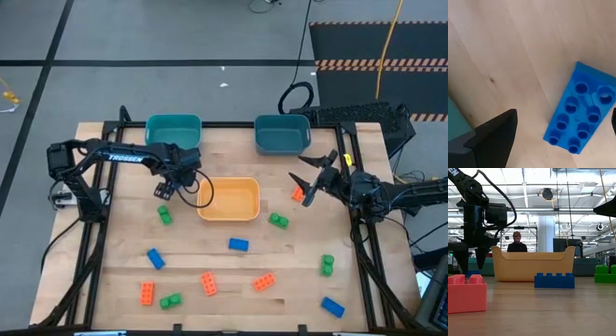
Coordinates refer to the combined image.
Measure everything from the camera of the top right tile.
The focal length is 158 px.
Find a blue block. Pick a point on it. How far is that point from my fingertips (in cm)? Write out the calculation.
Where the fingertips would meet: pixel (567, 116), depth: about 11.0 cm
Blue block: pixel (582, 108), depth: about 11.7 cm
Forward = object depth - fingertip depth = 11.7 - 11.0 = 0.7 cm
Right of the fingertips: about 1.2 cm
Down from the fingertips: about -0.4 cm
Total distance = sqrt(forward^2 + right^2 + down^2) = sqrt(0.7^2 + 1.2^2 + (-0.4)^2) = 1.4 cm
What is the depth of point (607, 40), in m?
0.107
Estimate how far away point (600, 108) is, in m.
0.113
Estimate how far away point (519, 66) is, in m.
0.128
